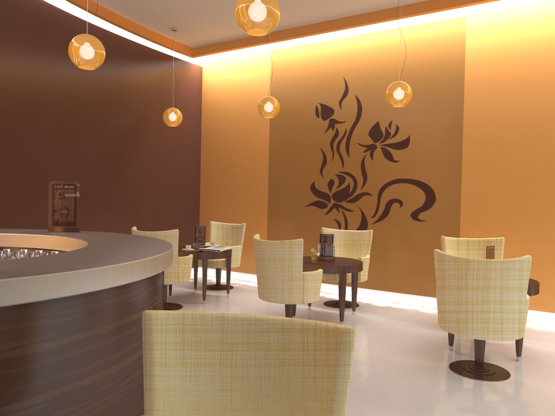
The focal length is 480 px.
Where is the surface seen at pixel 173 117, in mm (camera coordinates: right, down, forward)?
(-1583, -1376, 7331)

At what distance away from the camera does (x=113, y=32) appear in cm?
729

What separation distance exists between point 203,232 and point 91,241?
362cm

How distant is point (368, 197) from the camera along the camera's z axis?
7100mm

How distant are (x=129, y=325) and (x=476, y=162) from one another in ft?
17.3

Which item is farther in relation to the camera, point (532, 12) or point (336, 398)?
point (532, 12)

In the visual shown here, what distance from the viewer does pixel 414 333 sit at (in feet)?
16.9

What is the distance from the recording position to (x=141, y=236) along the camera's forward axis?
361 cm

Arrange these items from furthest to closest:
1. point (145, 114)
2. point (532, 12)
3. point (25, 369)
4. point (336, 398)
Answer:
point (145, 114) → point (532, 12) → point (25, 369) → point (336, 398)

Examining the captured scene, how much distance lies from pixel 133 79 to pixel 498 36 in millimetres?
5236

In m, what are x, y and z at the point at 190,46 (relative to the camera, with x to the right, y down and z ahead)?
(-1.50, -2.79, 8.28)

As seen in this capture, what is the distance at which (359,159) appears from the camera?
7177mm

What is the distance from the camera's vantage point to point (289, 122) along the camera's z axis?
25.7ft

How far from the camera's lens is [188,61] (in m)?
8.78

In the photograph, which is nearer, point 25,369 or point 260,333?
point 260,333

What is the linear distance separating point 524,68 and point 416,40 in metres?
1.47

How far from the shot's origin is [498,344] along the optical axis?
4817 millimetres

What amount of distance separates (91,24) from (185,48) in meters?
1.83

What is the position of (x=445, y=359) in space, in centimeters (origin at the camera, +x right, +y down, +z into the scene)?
(150, 136, 430)

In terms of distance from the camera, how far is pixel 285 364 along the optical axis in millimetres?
1684

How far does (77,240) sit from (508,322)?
3.25m

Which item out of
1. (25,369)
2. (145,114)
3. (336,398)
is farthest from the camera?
(145,114)
